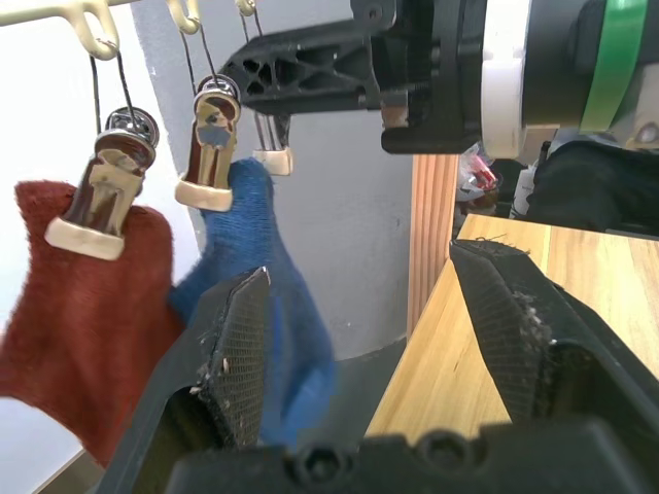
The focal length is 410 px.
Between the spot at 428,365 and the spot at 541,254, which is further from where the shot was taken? The spot at 541,254 is the more distant one.
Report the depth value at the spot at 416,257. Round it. Approximately 46 cm.
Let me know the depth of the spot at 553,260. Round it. Approximately 42 cm.
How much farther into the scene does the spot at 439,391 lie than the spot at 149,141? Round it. About 18 cm further away.
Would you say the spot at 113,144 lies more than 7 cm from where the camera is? yes
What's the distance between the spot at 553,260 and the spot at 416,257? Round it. About 14 cm.
